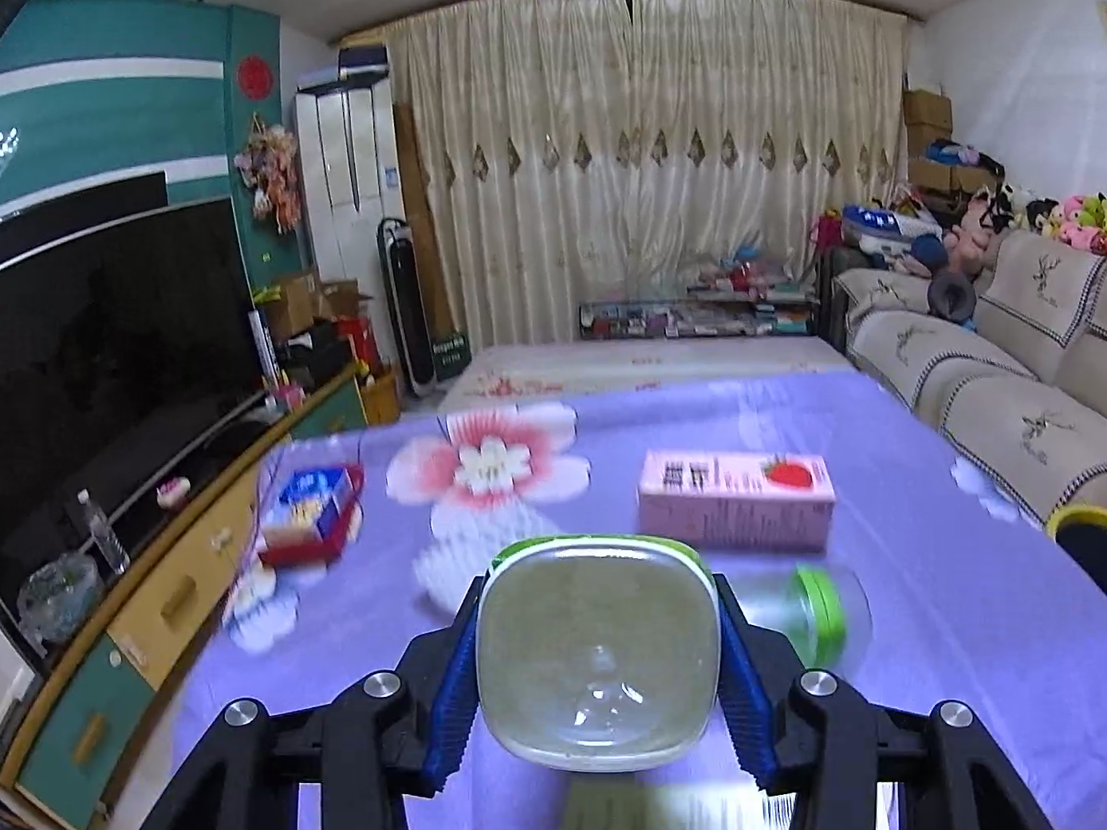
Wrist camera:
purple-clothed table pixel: (x=956, y=664)
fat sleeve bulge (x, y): no fat sleeve bulge visible
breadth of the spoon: no spoon in view
